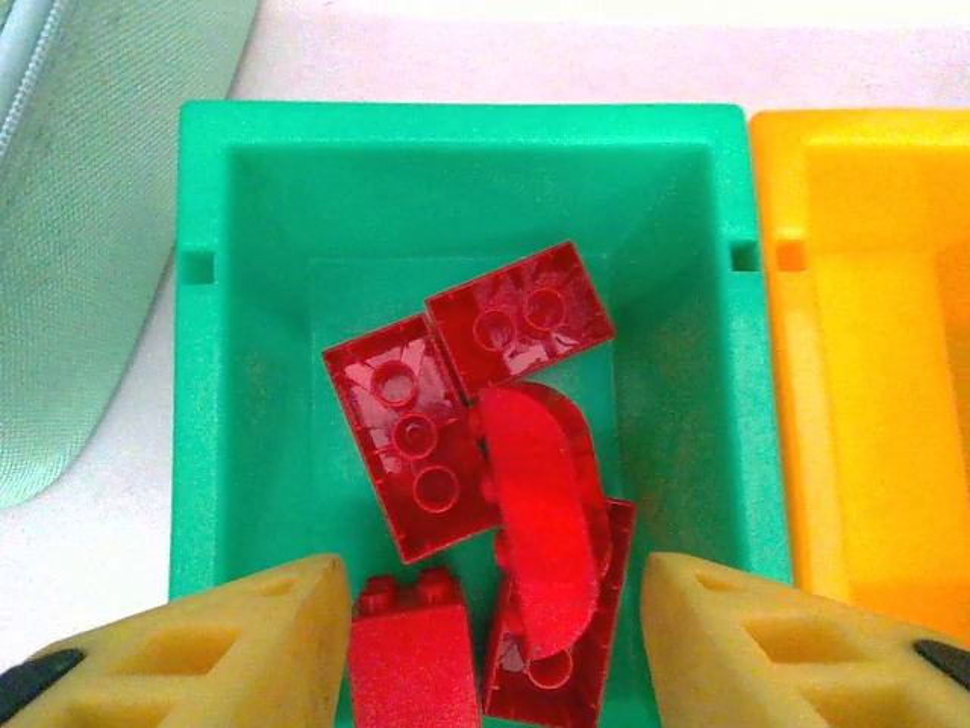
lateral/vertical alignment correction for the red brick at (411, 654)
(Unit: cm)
2.1 cm to the left, then 6.0 cm down.
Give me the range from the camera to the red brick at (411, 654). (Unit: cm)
15.1 cm.
